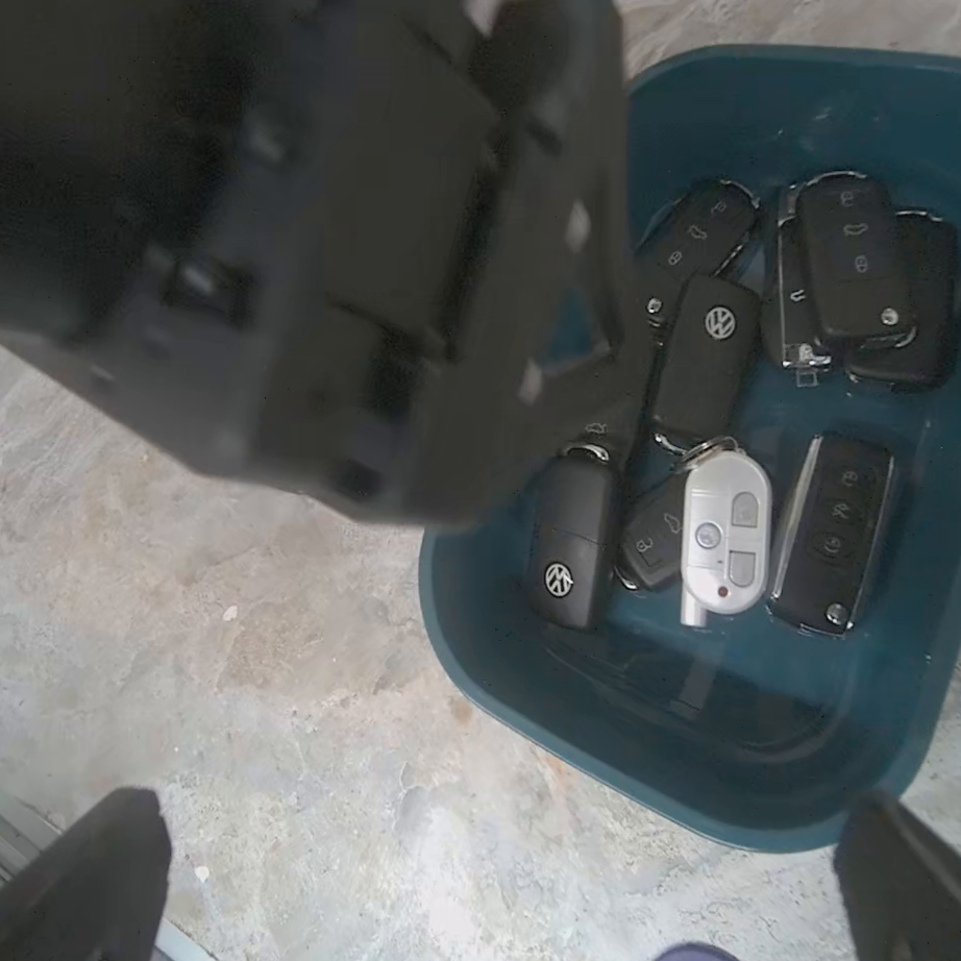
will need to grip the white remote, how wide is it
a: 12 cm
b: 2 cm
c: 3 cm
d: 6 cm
c: 3 cm
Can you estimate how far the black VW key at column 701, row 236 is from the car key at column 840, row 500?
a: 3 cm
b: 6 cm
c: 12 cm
c: 12 cm
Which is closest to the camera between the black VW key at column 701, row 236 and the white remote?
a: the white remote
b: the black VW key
a: the white remote
